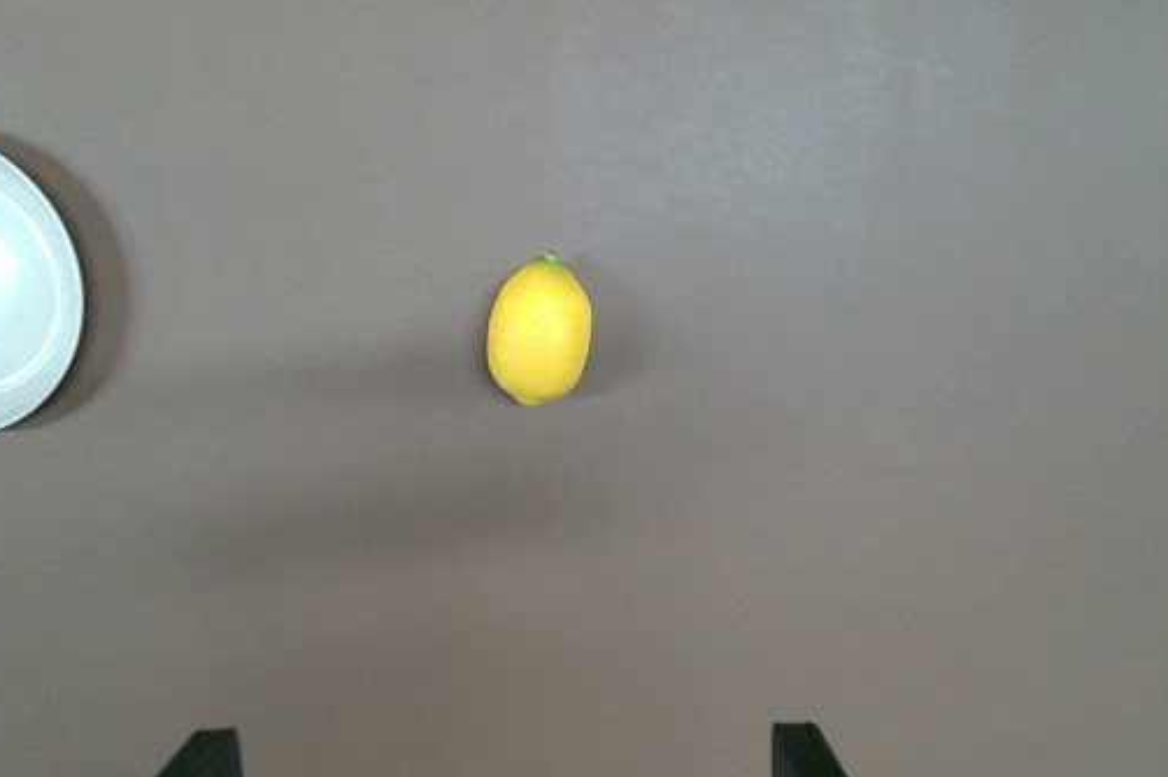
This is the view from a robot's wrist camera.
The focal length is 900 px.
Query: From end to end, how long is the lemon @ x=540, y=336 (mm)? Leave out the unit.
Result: 90
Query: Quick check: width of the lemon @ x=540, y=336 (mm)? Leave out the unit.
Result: 60
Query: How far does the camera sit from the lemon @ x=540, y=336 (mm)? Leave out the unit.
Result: 521
